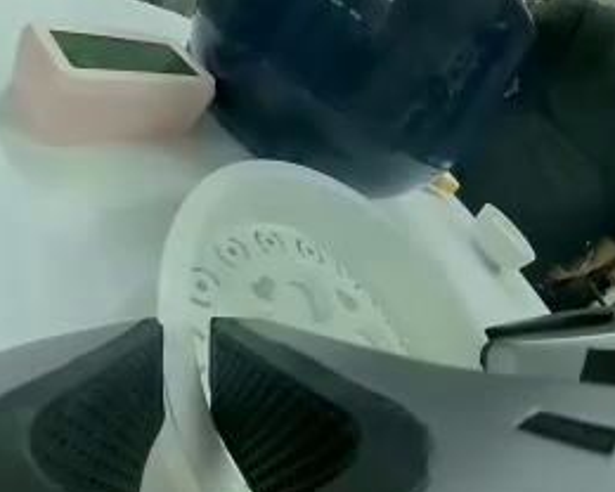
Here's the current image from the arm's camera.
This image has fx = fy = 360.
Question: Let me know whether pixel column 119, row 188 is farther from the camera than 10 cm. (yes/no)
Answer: yes

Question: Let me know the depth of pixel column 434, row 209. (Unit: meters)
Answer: 0.519 m

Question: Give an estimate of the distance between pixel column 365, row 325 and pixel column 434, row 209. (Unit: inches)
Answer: 14.0 in

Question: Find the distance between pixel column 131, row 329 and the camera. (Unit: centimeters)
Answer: 9.6 cm

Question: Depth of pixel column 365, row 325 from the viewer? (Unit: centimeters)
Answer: 20.8 cm

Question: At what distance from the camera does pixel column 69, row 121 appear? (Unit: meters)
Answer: 0.156 m

